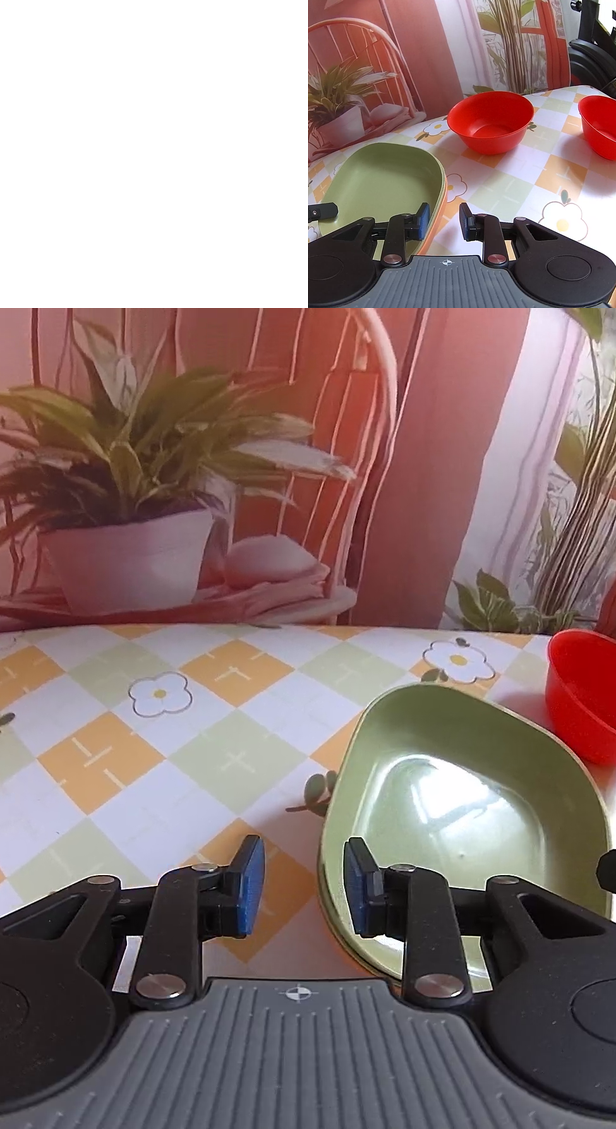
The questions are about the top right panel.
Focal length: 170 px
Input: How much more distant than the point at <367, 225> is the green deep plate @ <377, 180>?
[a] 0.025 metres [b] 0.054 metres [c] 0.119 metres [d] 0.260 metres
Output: [c] 0.119 metres
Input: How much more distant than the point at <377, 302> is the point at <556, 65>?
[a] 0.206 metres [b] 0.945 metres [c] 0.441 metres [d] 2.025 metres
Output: [c] 0.441 metres
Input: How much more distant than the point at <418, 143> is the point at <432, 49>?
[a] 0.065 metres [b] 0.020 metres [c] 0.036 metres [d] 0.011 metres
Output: [a] 0.065 metres
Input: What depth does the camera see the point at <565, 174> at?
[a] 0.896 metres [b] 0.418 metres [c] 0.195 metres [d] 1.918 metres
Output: [c] 0.195 metres
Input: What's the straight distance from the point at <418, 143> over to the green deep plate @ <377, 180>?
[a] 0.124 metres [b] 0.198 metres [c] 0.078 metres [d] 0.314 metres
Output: [a] 0.124 metres
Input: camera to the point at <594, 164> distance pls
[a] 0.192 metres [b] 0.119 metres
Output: [a] 0.192 metres
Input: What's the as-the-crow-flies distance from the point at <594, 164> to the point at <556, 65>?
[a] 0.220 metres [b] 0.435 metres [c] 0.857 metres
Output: [b] 0.435 metres
